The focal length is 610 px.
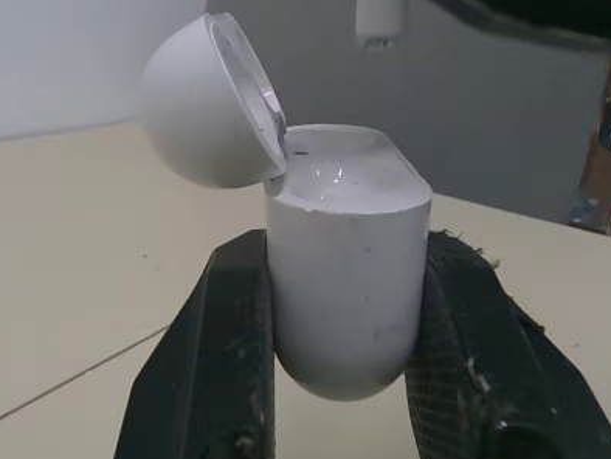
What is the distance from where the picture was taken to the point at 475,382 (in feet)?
0.21

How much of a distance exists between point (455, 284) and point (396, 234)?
0.46 inches

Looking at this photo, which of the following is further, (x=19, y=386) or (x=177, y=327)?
(x=19, y=386)

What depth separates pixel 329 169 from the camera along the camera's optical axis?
0.07m

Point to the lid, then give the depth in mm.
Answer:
[199, 104], 68 mm

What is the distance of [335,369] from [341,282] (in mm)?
13

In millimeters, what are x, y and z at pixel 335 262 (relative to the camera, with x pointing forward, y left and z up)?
(71, -3, -4)

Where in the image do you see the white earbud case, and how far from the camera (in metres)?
(346, 292), 0.072 metres

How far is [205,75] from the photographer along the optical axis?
6.6cm

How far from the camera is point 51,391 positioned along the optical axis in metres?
0.27

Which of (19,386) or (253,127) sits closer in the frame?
(253,127)

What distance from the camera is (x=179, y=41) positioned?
0.231 feet

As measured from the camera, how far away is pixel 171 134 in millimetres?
70

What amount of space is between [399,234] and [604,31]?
0.133 ft

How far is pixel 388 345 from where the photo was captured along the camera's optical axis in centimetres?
7.7

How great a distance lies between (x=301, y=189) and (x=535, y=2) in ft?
0.13

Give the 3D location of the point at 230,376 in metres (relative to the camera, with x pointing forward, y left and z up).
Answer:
(0.065, 0.008, -0.015)

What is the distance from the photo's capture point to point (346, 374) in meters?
0.08
